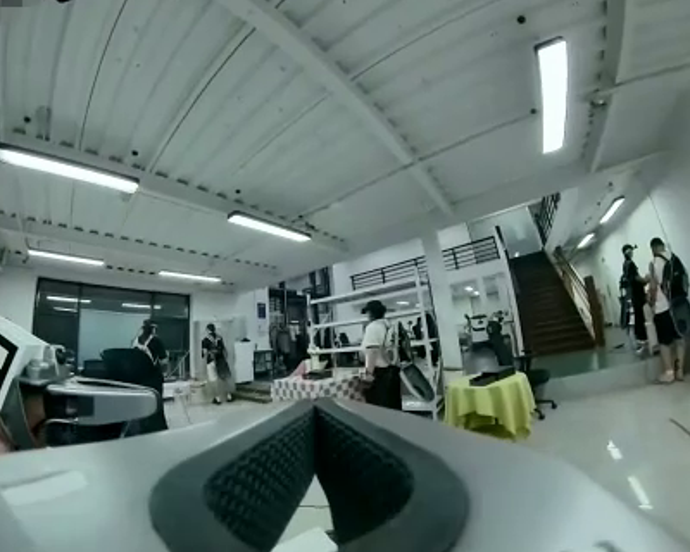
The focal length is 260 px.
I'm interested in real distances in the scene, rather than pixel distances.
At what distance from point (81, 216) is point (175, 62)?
274.9cm

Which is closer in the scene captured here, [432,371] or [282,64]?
[282,64]

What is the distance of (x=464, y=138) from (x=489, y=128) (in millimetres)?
260

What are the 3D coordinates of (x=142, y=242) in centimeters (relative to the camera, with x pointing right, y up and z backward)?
(-327.8, 54.7, -347.0)

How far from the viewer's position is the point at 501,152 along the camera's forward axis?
259.4 cm

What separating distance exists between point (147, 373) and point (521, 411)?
7.667 feet

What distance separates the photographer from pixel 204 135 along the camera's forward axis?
186.9 centimetres

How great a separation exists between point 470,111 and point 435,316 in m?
2.658

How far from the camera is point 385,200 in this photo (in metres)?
3.487

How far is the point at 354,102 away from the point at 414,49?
0.567m

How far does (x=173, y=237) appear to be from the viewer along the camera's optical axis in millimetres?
3513

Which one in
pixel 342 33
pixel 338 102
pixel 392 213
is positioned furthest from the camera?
pixel 392 213

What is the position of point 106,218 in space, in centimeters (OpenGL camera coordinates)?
(-317.4, 77.8, -259.7)

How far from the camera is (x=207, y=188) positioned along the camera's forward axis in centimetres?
258.5

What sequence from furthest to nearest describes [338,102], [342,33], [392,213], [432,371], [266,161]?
[392,213] → [432,371] → [266,161] → [338,102] → [342,33]

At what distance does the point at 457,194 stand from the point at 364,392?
286.5cm

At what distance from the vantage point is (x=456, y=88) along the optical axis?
5.767 feet

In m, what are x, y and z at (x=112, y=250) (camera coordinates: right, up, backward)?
(-3.644, 0.391, -3.168)

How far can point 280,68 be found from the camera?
145.1cm

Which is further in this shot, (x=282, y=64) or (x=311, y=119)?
(x=311, y=119)

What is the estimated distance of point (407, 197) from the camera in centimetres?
346.5

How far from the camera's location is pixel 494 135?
230.5cm

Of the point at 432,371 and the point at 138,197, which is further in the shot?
the point at 432,371
